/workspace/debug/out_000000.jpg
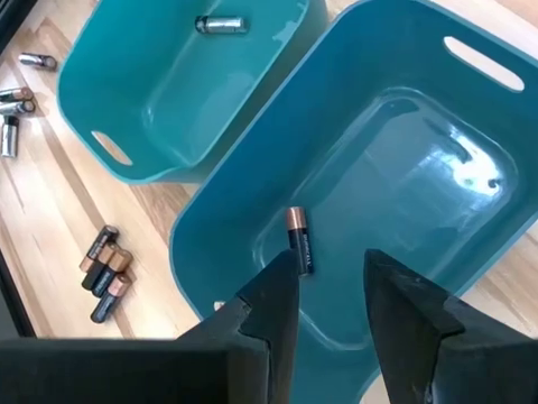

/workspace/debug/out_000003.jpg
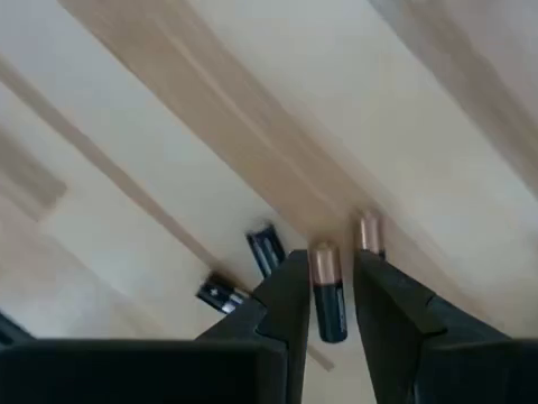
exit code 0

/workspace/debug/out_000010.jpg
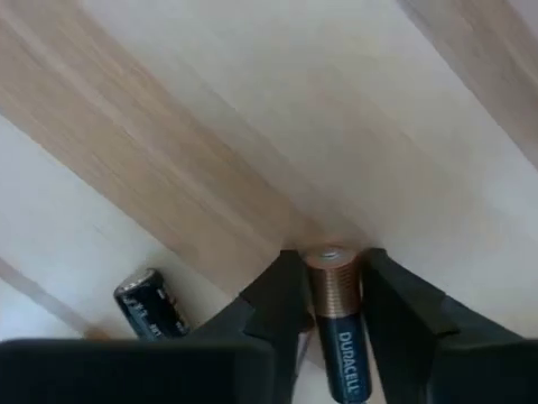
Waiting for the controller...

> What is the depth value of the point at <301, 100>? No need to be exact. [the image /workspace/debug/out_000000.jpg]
22 cm
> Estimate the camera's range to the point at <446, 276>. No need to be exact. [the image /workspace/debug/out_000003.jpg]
17 cm
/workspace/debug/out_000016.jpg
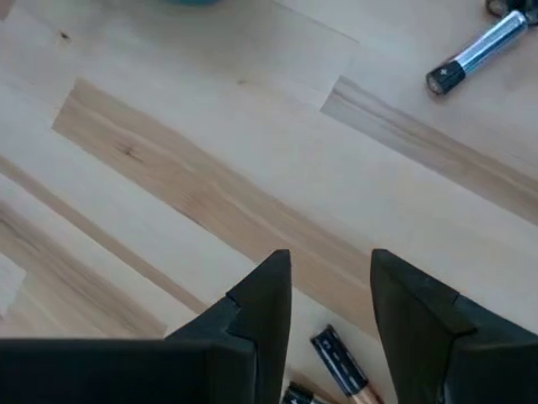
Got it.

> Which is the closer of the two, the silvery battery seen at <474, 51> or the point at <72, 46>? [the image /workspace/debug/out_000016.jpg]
the silvery battery seen at <474, 51>
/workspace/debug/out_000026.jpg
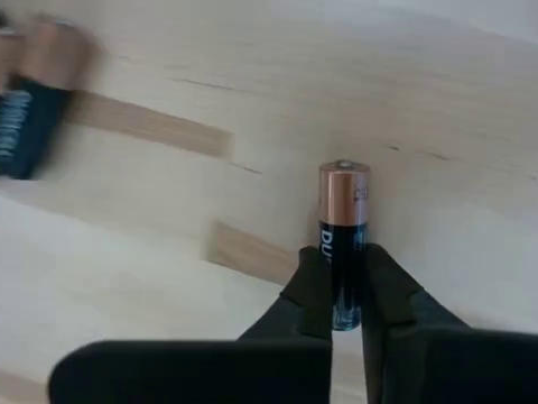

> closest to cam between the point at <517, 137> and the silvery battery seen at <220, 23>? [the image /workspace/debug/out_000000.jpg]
the point at <517, 137>
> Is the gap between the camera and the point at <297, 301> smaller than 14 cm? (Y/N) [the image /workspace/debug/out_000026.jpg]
Y
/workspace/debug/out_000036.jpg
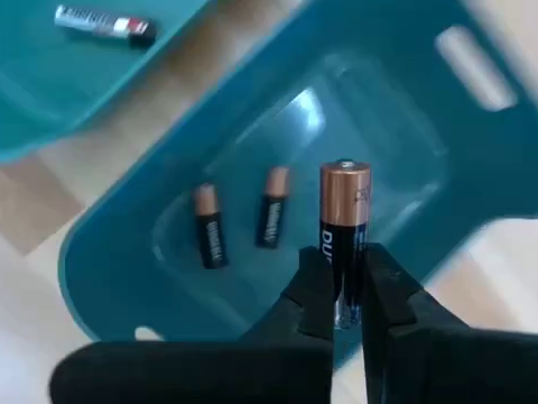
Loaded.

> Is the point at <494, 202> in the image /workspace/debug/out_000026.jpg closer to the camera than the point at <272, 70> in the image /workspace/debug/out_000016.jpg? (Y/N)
Y
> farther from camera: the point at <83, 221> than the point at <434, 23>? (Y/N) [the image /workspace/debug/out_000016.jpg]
Y
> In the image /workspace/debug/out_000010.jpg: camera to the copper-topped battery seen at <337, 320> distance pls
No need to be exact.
9 cm
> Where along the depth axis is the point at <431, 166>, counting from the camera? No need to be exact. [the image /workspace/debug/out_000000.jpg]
23 cm
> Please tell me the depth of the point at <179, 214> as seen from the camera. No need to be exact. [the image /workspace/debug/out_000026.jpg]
11 cm
